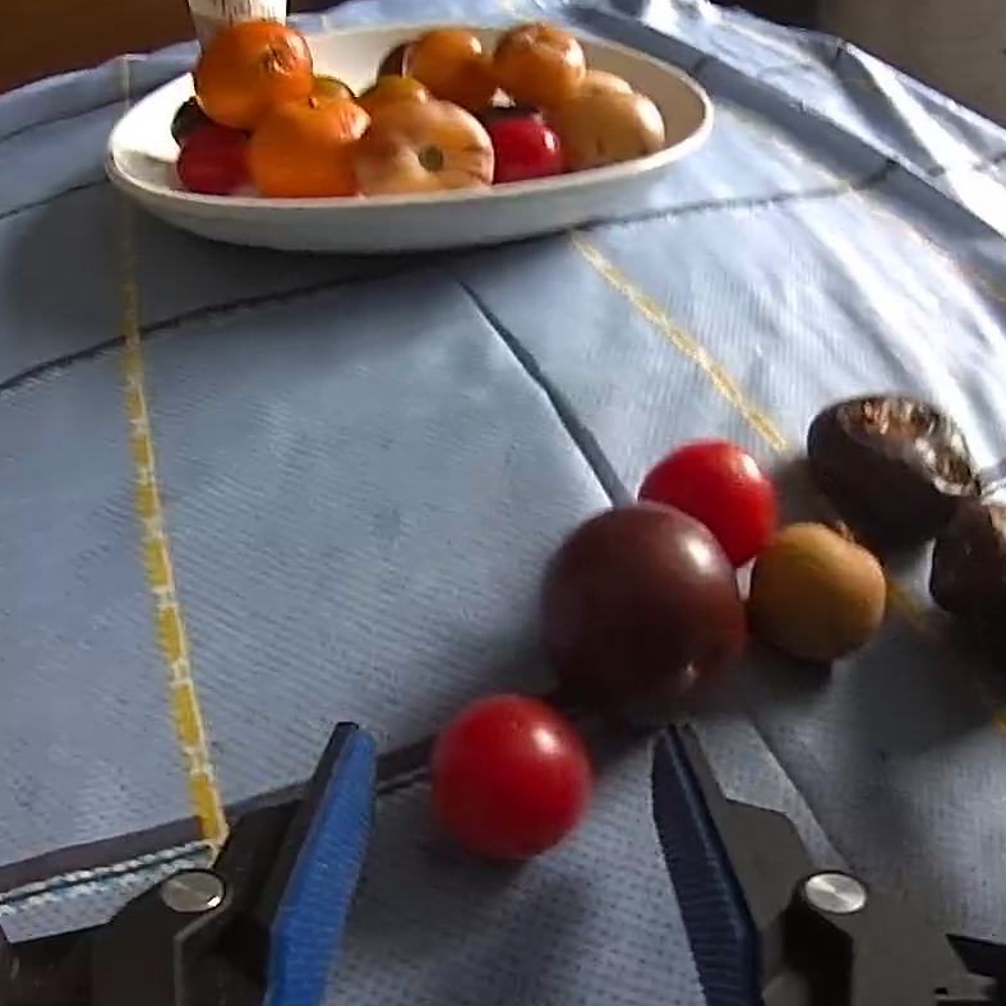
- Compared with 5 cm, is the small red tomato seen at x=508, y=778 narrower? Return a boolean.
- true
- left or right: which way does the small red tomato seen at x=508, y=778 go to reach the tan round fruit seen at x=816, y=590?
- right
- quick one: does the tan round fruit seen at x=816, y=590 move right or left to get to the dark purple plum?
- left
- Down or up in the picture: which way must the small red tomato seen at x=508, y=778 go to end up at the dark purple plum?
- up
